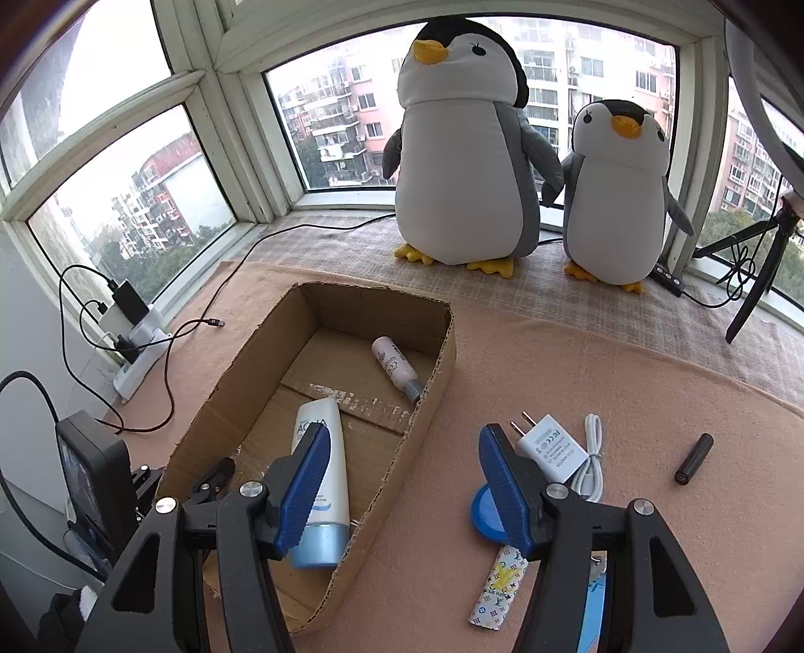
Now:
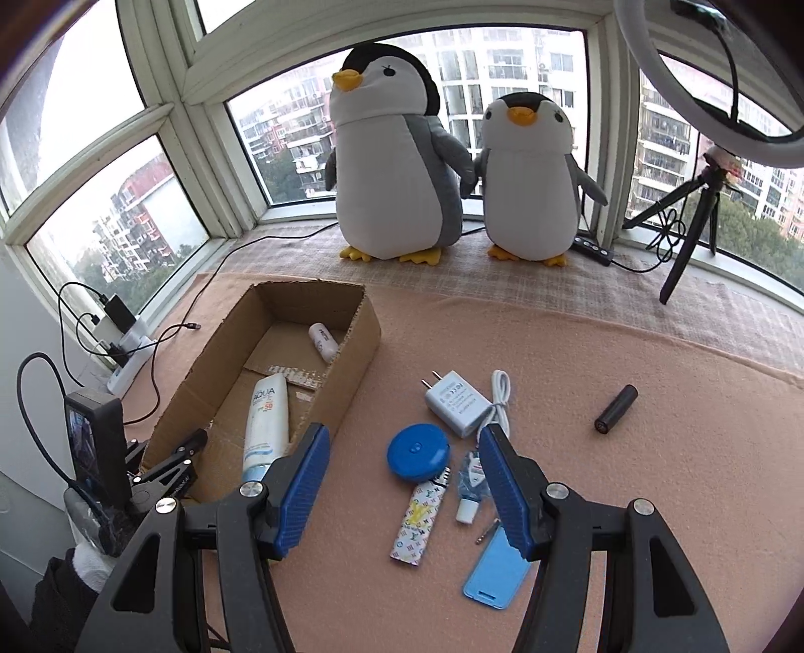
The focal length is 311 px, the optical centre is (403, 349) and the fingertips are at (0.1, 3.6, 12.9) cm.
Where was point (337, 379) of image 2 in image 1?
[421, 418]
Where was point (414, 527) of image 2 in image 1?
[500, 591]
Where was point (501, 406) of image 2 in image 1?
[596, 457]
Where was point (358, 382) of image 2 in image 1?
[431, 416]
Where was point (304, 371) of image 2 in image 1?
[361, 398]
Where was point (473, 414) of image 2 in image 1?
[571, 467]
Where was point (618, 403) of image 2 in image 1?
[697, 453]
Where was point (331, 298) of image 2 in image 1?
[401, 310]
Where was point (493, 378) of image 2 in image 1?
[587, 424]
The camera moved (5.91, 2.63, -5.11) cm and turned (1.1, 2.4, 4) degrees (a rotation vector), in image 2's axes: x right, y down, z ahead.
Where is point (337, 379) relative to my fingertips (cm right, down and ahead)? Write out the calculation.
In image 1: (421, 418)
Lens distortion: small
With the camera's turn undone = (421, 418) rotated by (-1.1, -2.4, -4) degrees = (413, 423)
Disparity in x = 413 - 337 = 76 px
Pixels from centre = 413 - 403 = 10 px
Depth = (focal length * move right - pixels from centre * move ahead) / disparity = (311 * 5.91 - 10 * (-5.11)) / 76 = (1838.01 - (-51.1)) / 76 = 1889.11 / 76 = 24.9 cm
Right of the camera ~ -5.4 cm
Down from the camera ~ 2.5 cm
From the fingertips = (right, down, depth) - fingertips = (-5.4, 2.5, 24.9) - (0.1, 3.6, 12.9) = (-5.5, -1.1, 12.0) cm
Between the fingers? no
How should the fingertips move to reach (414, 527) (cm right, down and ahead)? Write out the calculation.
In image 1: (500, 591)
Lens distortion: too large to triangulate
Depth by eye ~ 20.0 cm
Right of the camera ~ 0.8 cm
Down from the camera ~ 13.0 cm
From the fingertips = (right, down, depth) - fingertips = (0.8, 13.0, 20.0) - (0.1, 3.6, 12.9) = (0.7, 9.4, 7.1) cm
Between the fingers? no
